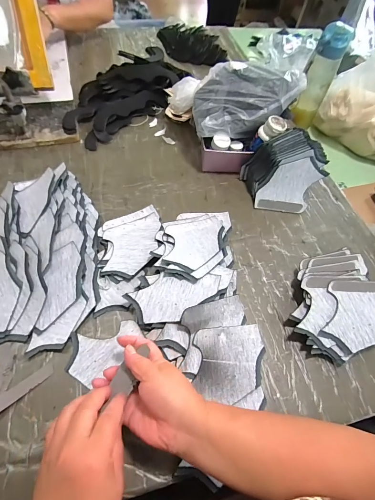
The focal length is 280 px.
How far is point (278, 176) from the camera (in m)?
0.502
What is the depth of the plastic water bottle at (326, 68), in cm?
67.6
